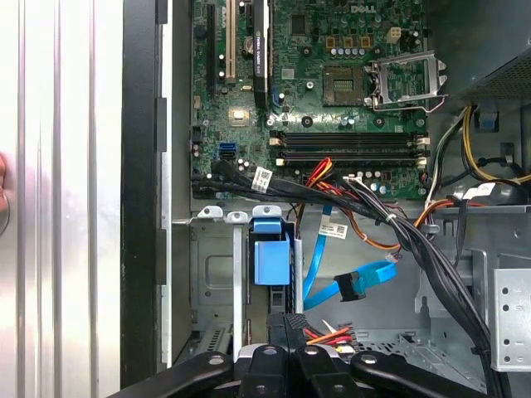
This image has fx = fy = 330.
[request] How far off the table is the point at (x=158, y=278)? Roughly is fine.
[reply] 170mm.
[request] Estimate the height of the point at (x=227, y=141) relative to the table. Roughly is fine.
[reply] 17mm.
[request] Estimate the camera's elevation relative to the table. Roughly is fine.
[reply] 357mm.
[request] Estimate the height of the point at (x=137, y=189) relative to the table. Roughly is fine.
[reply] 174mm.
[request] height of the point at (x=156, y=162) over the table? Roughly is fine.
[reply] 171mm.
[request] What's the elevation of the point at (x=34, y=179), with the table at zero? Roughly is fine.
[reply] 0mm.
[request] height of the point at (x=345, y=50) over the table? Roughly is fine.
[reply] 20mm.
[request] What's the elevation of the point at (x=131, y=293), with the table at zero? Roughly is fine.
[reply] 175mm.
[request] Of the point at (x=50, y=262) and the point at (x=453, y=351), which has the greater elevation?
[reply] The point at (x=453, y=351).
